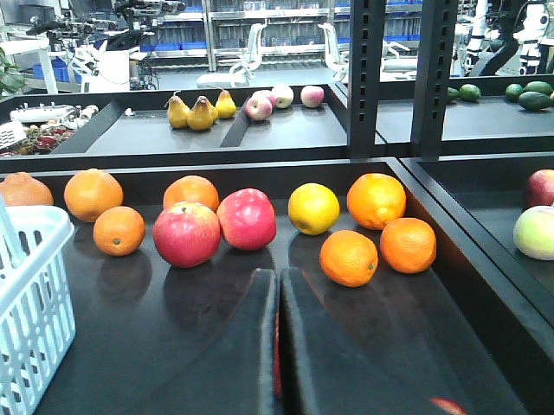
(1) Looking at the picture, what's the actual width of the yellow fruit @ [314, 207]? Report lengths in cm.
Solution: Approximately 8.0cm
